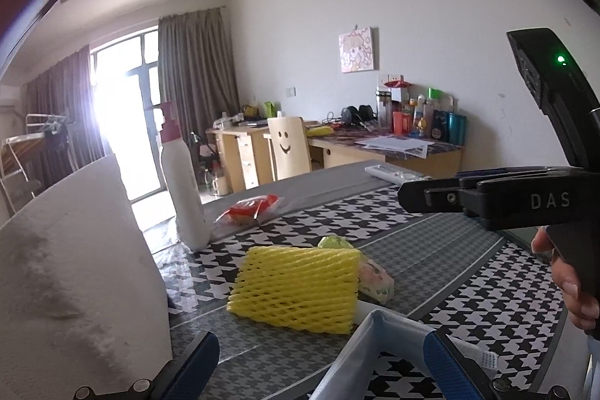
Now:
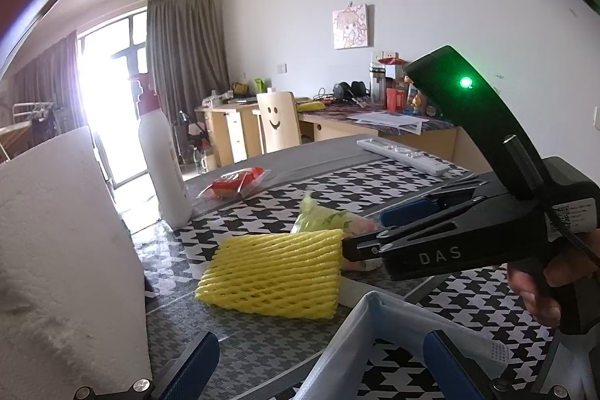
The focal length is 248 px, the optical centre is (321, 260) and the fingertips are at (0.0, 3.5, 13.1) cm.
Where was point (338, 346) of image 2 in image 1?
[347, 354]
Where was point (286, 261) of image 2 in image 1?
[309, 278]
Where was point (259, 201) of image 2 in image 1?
[274, 227]
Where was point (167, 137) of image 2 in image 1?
[188, 164]
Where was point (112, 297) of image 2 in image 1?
[144, 310]
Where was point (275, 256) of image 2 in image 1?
[299, 271]
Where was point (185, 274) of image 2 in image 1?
[206, 294]
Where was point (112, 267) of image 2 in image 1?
[140, 284]
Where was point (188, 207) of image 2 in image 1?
[207, 231]
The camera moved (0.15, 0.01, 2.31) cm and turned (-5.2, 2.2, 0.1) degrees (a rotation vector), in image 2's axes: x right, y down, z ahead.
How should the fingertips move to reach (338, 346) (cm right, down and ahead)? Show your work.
Match in image 1: (347, 354)
Lens distortion: too large to triangulate
Depth by eye ≈ 10.9 cm
Right of the camera = (x - centre x) · depth / focal length = (338 - 321) · 10.9 / 248 = 0.7 cm
Down from the camera = (y - centre y) · depth / focal length = (346 - 260) · 10.9 / 248 = 3.8 cm
Offset = (right, down, depth) - fingertips = (0.7, 3.8, 10.9) - (0.0, 3.5, 13.1) = (0.7, 0.3, -2.2) cm
Between the fingers? yes
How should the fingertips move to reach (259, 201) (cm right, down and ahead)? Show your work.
Match in image 1: (274, 227)
Lens distortion: small
Corrected for the turn = (274, 227) rotated by (5.2, -2.2, -0.1) degrees = (263, 203)
Disparity in x = 263 - 259 = 4 px, too small to triangulate
Depth by eye ≈ 30.1 cm
Right of the camera ≈ -7.8 cm
Down from the camera ≈ -7.5 cm
Offset = (right, down, depth) - fingertips = (-7.8, -7.5, 30.1) - (0.0, 3.5, 13.1) = (-7.8, -11.0, 17.0) cm
Between the fingers? no
